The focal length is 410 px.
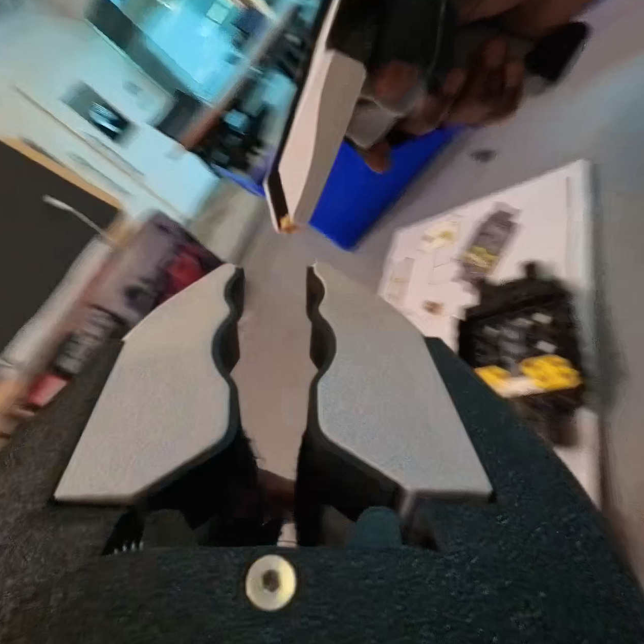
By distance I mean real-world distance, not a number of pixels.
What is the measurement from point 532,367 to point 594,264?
0.227ft

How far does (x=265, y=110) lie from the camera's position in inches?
108.45

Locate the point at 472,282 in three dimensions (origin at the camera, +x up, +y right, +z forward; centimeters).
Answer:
(2.6, 9.0, 26.6)

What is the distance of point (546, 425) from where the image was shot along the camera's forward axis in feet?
0.60

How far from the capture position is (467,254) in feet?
0.92

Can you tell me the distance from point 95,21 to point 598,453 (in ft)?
20.44

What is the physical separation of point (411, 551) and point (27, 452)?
0.06 meters

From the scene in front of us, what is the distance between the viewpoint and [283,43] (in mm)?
2674

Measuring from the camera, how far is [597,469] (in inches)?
6.81

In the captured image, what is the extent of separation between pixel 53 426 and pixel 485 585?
71 millimetres

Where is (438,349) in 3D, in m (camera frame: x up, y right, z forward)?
(-0.005, 0.025, 0.095)

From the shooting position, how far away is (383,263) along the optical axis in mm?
344

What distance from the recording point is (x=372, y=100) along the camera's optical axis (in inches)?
5.69

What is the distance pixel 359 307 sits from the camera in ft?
0.35

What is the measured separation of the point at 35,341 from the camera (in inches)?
17.86

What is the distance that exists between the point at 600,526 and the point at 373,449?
0.106ft

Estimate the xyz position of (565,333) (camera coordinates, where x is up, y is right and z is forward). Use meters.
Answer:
(-0.003, 0.103, 0.193)
